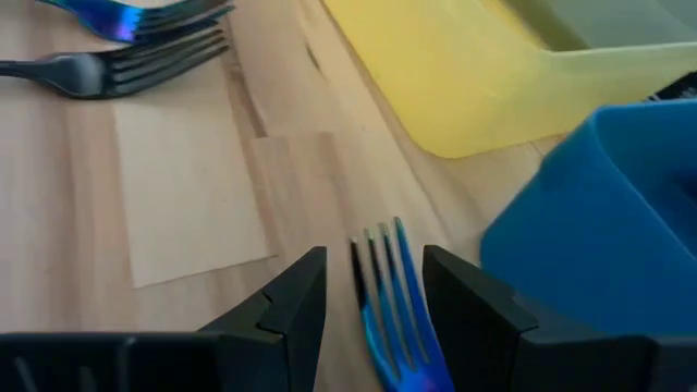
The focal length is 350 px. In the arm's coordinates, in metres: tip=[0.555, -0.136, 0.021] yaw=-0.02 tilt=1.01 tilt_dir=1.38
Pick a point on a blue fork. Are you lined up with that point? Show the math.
Blue fork: pixel (382, 293)
Spot straight below the gripper: (361, 279)
Offset right in the image ≈ 0.008 m
Offset up in the image ≈ -0.004 m
Image right, in the arm's axes = (cos(yaw), sin(yaw)) = (cos(-0.02), sin(-0.02)) = (1.000, -0.020)
Image up, in the arm's axes = (-sin(yaw), cos(yaw)) = (0.020, 1.000)
Move = offset right × image right + offset up × image up = 0.008 × (1.000, -0.020) + (-0.004) × (0.020, 1.000) = (0.008, -0.004) m
Goal = tip + move = (0.555, -0.136) + (0.008, -0.004) = (0.563, -0.140) m
Distance to move = √(0.008² + (-0.004)²) = 0.009 m
Lined up (within 0.02 m)? 0.009 < 0.02, so yes
